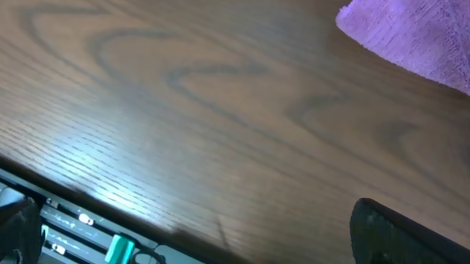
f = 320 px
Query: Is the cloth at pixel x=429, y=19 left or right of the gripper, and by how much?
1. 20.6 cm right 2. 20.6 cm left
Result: 1.
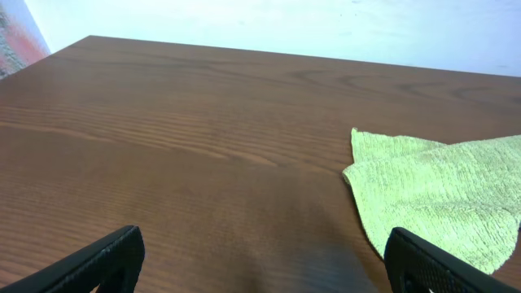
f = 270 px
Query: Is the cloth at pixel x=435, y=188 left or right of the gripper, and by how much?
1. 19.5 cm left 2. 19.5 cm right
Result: 2.
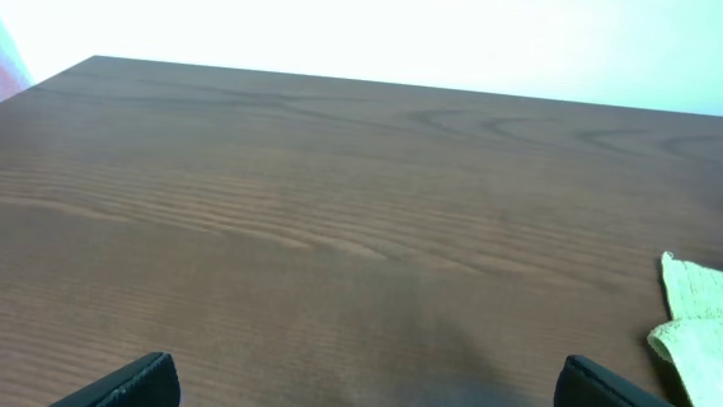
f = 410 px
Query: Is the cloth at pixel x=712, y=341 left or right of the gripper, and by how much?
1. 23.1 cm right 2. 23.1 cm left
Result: 1.
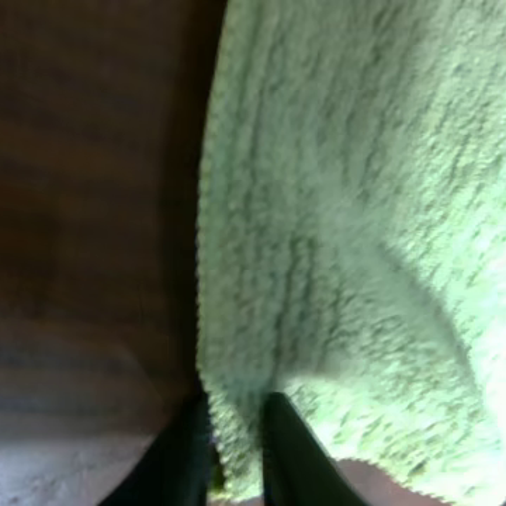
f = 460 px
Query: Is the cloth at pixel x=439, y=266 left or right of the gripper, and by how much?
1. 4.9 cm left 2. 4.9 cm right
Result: 2.
